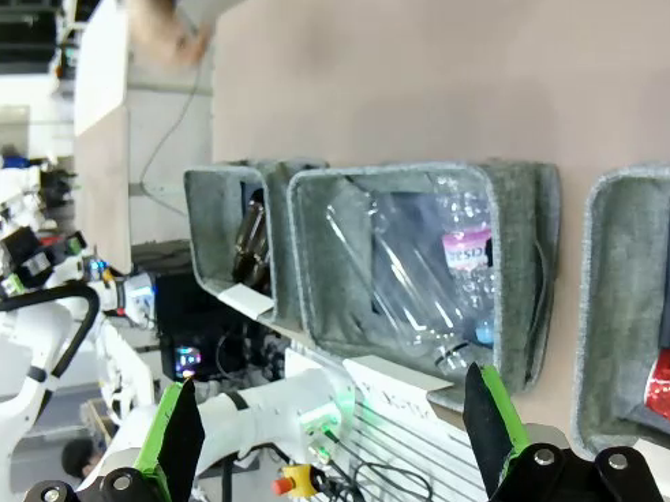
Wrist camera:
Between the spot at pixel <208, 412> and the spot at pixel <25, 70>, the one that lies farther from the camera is the spot at pixel <25, 70>.
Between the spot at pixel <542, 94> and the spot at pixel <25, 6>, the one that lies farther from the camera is the spot at pixel <25, 6>.
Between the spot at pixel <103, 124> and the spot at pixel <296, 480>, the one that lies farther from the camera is the spot at pixel <103, 124>.
